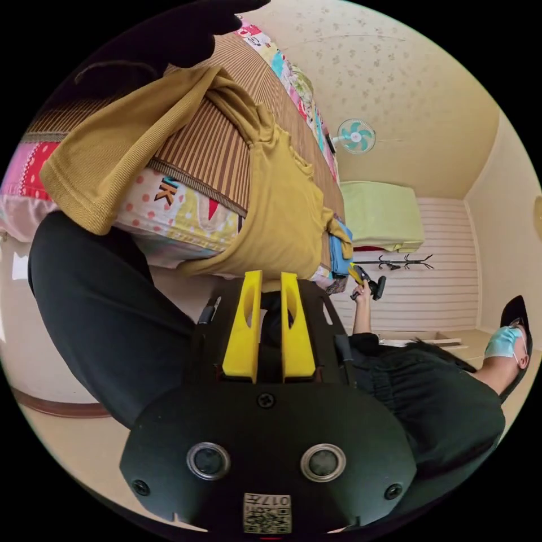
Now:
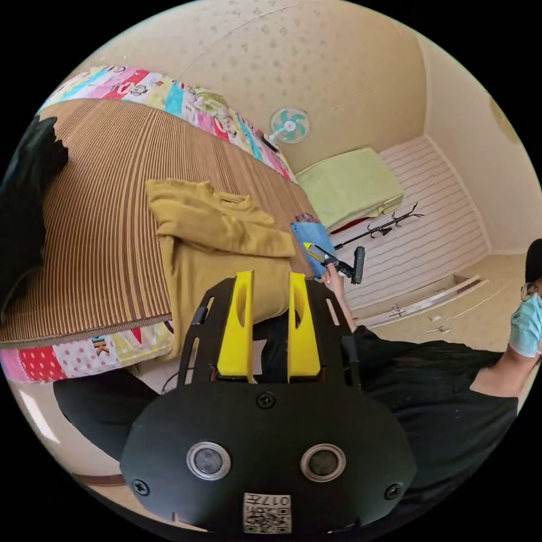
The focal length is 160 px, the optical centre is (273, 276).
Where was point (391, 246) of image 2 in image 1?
[393, 283]
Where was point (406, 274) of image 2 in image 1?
[396, 313]
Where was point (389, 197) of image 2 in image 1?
[410, 239]
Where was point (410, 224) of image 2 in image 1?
[417, 271]
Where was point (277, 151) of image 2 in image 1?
[334, 153]
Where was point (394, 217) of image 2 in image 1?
[406, 258]
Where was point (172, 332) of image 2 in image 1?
[239, 230]
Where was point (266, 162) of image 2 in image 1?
[325, 156]
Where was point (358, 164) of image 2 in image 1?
[395, 198]
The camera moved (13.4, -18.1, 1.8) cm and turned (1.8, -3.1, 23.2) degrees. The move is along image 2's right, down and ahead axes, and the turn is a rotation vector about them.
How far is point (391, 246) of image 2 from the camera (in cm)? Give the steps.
Same point in image 1: (393, 283)
Lens distortion: too large to triangulate
Estimated depth ≈ 233.8 cm
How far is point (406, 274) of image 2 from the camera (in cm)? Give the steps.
Same point in image 1: (396, 313)
Lens distortion: too large to triangulate
Estimated depth ≈ 223.9 cm
